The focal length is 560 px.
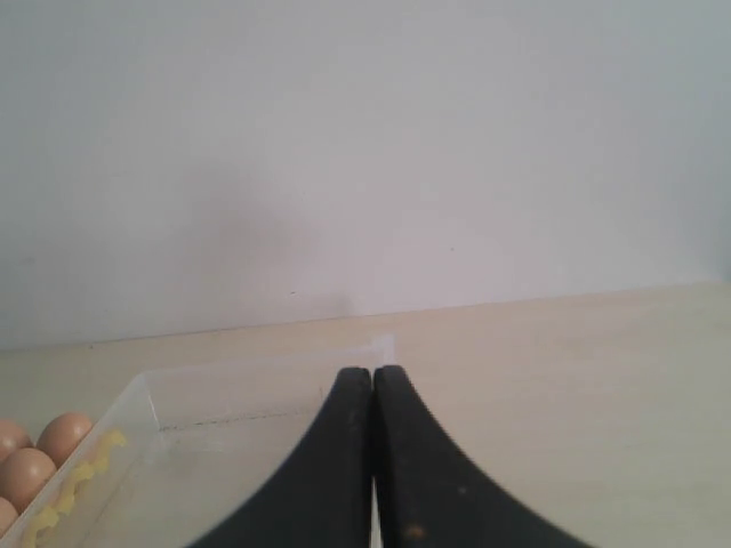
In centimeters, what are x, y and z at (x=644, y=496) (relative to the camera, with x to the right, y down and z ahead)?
(19.7, 17.1, 39.7)

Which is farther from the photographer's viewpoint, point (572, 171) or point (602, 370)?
point (572, 171)

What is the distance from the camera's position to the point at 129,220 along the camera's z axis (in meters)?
0.683

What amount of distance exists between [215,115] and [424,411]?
589mm

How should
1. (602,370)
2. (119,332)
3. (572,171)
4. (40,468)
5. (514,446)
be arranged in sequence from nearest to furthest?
1. (40,468)
2. (514,446)
3. (602,370)
4. (572,171)
5. (119,332)

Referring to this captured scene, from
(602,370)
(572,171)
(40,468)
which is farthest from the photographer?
(572,171)

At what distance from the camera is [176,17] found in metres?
0.589

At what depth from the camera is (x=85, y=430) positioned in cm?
44.3

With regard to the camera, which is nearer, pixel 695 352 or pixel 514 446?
pixel 514 446

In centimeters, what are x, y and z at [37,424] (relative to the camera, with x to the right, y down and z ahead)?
(-32.4, 17.1, 56.4)

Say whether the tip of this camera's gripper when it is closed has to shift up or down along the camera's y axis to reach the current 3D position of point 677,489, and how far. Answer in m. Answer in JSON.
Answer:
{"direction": "down", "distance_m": 0.133}

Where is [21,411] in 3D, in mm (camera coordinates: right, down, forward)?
(-356, 166, 591)

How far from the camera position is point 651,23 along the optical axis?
0.578 metres

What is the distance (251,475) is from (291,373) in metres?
0.091

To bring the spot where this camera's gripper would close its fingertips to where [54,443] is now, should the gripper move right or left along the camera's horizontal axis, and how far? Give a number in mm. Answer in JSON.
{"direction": "left", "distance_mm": 236}

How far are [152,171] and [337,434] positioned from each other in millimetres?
630

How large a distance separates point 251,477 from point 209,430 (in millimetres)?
85

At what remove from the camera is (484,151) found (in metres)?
0.636

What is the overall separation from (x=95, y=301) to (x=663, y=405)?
0.654 m

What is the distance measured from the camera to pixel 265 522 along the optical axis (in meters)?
0.066

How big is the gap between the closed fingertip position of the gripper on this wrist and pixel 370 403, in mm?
22

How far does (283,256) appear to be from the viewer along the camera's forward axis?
0.695m

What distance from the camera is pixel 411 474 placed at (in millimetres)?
77

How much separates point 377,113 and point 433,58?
8.2 centimetres

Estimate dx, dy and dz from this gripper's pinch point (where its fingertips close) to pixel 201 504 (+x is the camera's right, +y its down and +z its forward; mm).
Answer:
(-126, 159, 314)

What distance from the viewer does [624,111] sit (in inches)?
24.18

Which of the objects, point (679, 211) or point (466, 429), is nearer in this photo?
point (466, 429)
